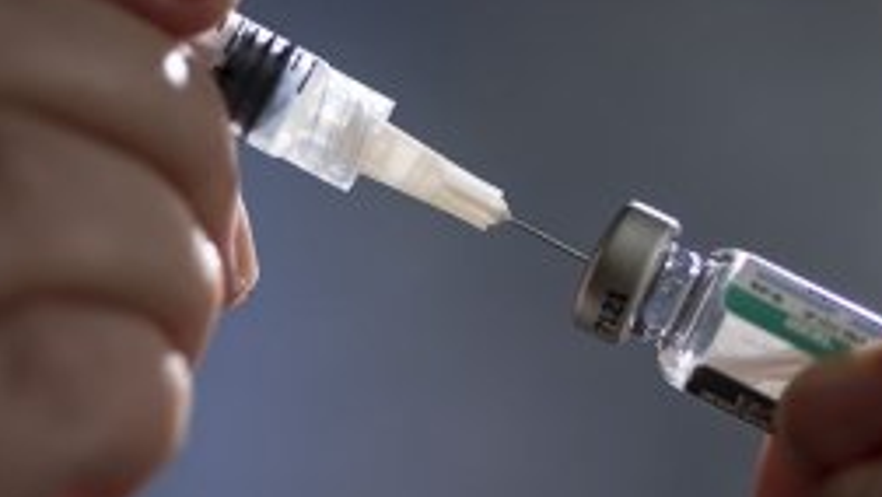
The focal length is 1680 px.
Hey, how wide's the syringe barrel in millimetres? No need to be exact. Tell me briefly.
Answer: Something like 11 mm.
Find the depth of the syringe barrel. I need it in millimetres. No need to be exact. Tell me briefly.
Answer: About 162 mm.
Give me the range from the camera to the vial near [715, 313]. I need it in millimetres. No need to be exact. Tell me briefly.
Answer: About 171 mm from the camera.
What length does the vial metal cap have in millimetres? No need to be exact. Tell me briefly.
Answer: Around 13 mm, longest side.
